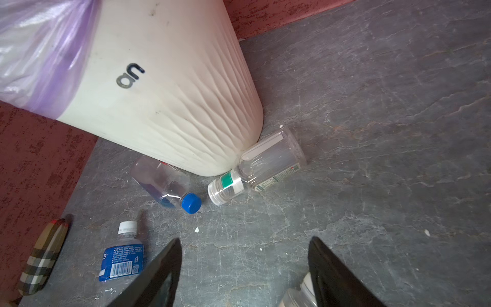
Query: Going to the blue-capped bottle at <162, 180> and then back again, does the gripper move leftward first, in the camera's view?
Result: Yes
Query: Stitching this image onto the right end of a panorama, would the blue-capped bottle at <162, 180> sit nearer the stitch line than the far edge?
Result: Yes
